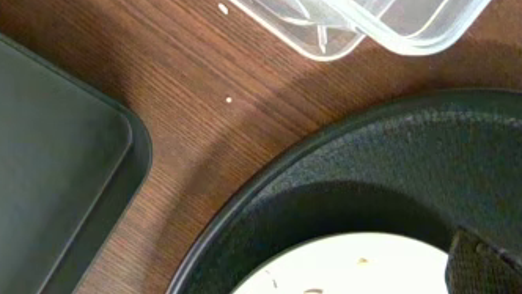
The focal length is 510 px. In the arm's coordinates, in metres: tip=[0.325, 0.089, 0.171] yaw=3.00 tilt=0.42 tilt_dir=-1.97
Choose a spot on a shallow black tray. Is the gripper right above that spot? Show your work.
Shallow black tray: pixel (480, 161)
Spot straight below the gripper: (162, 119)
Error right in the picture ≈ 0.183 m
Error up in the picture ≈ -0.024 m
Picture right, in the arm's axes = (cos(yaw), sin(yaw)) = (cos(3.00), sin(3.00)) = (-0.990, 0.141)
Picture up, in the arm's axes = (-sin(yaw), cos(yaw)) = (-0.141, -0.990)
Move = error right × picture right + error up × picture up = 0.183 × (-0.990, 0.141) + (-0.024) × (-0.141, -0.990) = (-0.178, 0.050) m
Target = tip + move = (0.325, 0.089) + (-0.178, 0.050) = (0.147, 0.139) m
Distance to move = √((-0.178)² + 0.050²) = 0.185 m
Lined up (within 0.02 m)? 0.185 ≥ 0.02, so no
